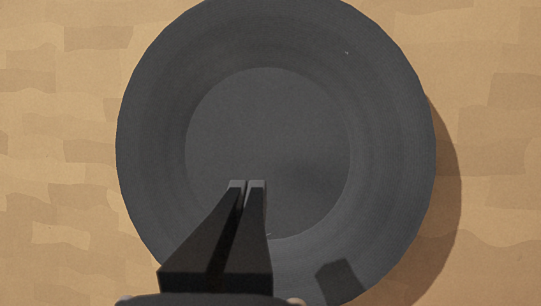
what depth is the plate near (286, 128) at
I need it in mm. ~177 mm
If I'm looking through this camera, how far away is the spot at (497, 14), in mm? ~150 mm
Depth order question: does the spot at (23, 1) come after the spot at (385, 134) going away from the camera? Yep
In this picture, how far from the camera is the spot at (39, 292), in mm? ~243 mm
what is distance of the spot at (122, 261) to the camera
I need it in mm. ~220 mm
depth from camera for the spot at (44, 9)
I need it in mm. ~223 mm
